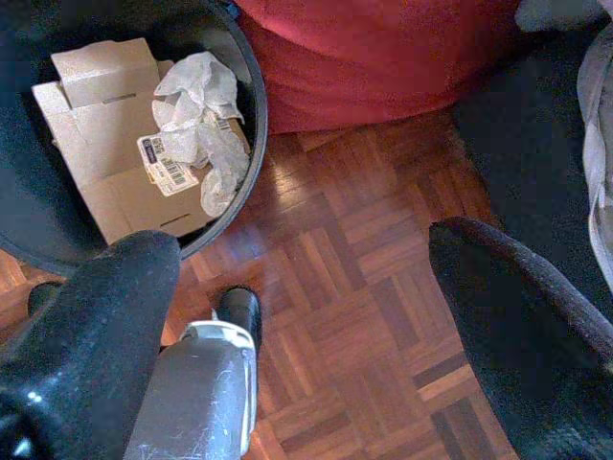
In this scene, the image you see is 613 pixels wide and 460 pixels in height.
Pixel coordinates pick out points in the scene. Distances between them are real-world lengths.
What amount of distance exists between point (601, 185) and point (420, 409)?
1.512 feet

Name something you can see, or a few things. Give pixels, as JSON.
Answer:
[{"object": "bin", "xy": [246, 111]}]

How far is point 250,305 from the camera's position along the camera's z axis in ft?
2.00

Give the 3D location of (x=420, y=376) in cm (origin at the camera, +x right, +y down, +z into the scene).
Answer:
(19.7, 26.0, 66.3)

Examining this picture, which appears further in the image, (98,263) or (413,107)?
(413,107)

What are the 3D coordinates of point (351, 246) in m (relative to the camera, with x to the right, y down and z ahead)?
(0.078, 0.037, 0.647)

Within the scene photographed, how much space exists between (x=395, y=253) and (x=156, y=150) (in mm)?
402

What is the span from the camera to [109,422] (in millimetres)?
67

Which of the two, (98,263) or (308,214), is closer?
(98,263)

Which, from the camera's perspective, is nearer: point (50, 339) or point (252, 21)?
point (50, 339)

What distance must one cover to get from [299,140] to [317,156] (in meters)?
0.04

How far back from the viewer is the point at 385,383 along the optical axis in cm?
66.1

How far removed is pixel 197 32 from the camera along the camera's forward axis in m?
0.43

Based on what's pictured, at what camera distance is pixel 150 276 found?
8.3 cm

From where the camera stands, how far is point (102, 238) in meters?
0.42

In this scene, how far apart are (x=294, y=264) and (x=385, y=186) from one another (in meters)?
0.20

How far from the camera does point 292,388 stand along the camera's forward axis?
2.139ft

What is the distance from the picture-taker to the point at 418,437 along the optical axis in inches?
26.50
